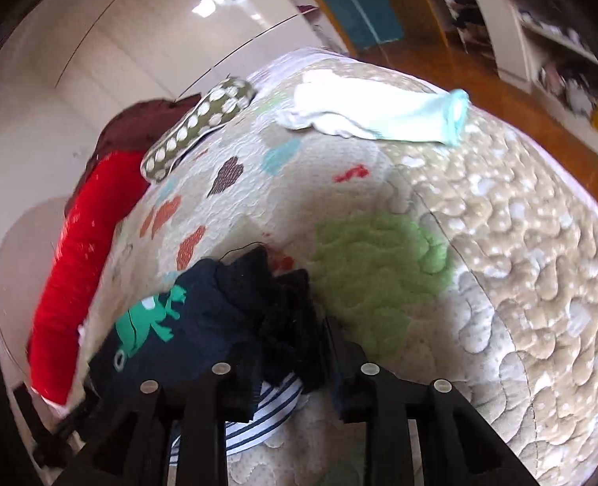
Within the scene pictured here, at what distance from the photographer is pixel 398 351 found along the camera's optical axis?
9.0 cm

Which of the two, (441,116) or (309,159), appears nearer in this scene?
(441,116)

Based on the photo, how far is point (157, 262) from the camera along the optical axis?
29.9cm

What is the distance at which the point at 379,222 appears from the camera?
0.444 feet

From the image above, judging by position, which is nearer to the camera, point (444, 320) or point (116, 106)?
point (444, 320)

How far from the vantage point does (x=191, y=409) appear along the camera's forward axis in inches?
2.01

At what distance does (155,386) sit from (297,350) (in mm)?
64

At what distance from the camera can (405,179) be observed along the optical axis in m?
0.139

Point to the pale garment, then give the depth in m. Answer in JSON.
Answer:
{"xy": [379, 110], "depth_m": 0.147}

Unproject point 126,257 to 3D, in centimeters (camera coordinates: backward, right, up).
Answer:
(-44.2, -38.4, -2.6)

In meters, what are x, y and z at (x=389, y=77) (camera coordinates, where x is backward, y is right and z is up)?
(-0.224, 0.106, 0.198)

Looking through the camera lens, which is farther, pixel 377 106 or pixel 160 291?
pixel 160 291

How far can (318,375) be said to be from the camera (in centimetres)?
9.8

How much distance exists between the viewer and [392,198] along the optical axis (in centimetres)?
13.8

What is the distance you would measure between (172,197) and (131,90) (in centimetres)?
208.2

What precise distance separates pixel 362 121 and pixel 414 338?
143 millimetres

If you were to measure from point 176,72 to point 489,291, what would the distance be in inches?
89.97

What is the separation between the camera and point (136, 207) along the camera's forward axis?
25.39 inches
